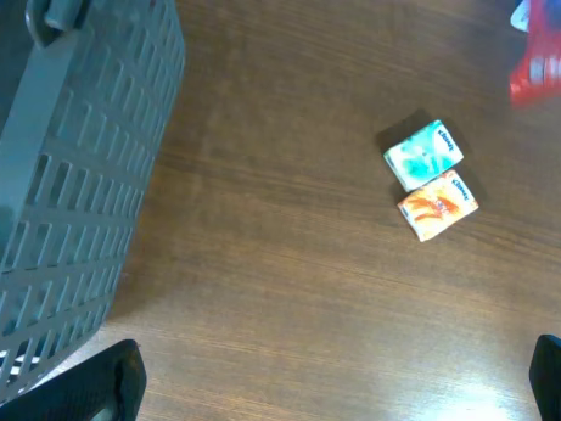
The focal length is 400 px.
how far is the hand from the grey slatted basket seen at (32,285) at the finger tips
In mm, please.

232mm

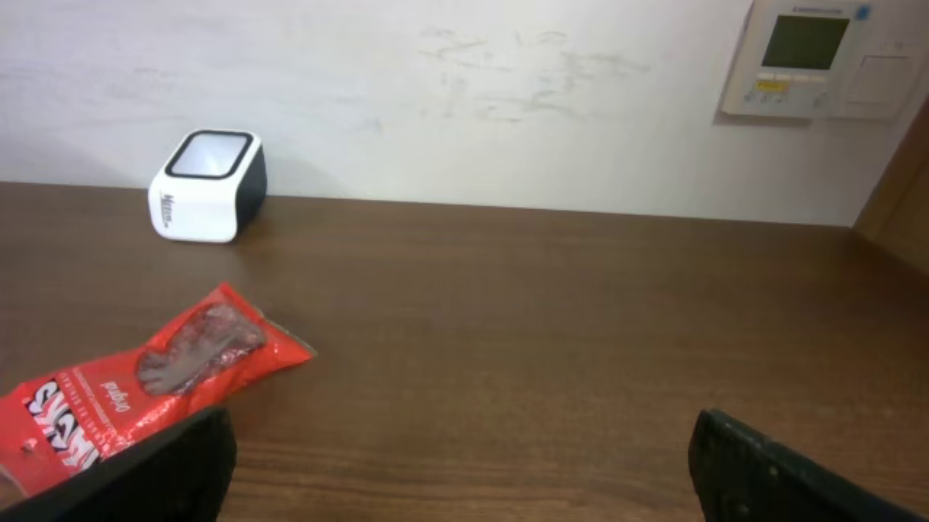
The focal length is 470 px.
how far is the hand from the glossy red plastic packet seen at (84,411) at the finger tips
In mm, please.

258mm

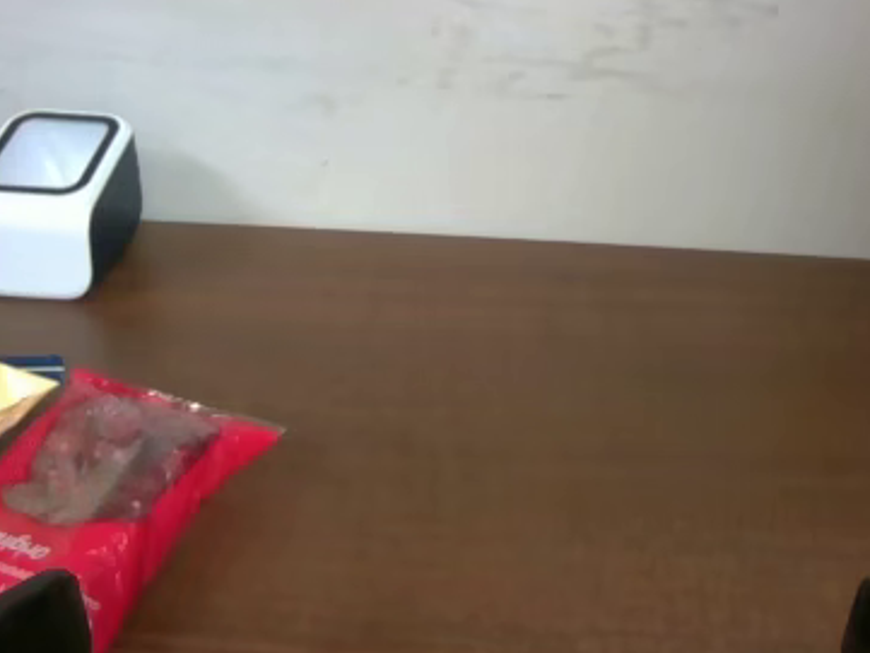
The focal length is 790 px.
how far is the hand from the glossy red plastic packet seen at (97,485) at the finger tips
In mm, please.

261mm

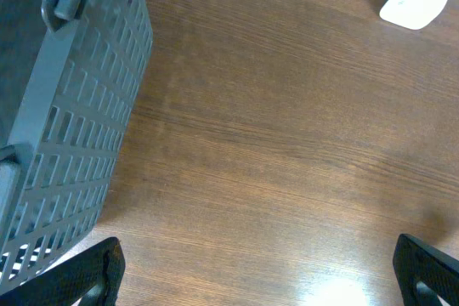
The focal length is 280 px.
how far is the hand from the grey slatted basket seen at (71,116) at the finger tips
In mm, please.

226mm

